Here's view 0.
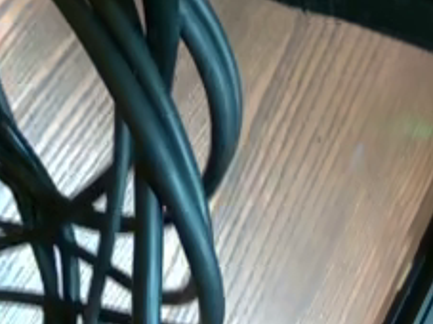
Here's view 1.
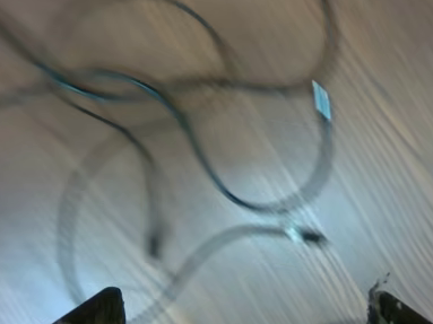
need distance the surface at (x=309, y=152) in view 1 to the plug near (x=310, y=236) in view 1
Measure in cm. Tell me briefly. 8.4 centimetres
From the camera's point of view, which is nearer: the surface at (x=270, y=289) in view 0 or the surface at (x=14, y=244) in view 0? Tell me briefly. The surface at (x=14, y=244) in view 0, I think.
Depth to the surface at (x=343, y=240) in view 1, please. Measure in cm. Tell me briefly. Looks like 35.9 centimetres.
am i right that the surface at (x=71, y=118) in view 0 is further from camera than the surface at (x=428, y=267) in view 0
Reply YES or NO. NO
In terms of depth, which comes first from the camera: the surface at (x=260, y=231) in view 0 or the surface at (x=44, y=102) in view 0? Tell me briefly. Looks like the surface at (x=44, y=102) in view 0.
